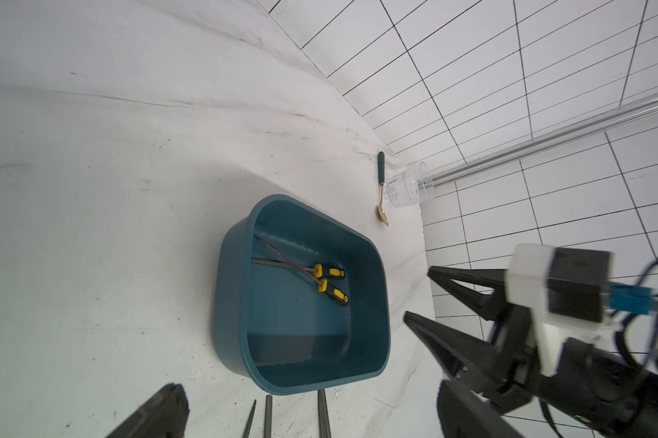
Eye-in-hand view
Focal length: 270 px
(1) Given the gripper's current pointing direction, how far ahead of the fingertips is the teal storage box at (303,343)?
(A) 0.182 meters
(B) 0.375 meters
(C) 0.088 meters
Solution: (A) 0.182 meters
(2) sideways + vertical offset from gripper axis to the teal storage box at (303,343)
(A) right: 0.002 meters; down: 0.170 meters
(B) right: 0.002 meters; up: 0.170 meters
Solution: (A) right: 0.002 meters; down: 0.170 meters
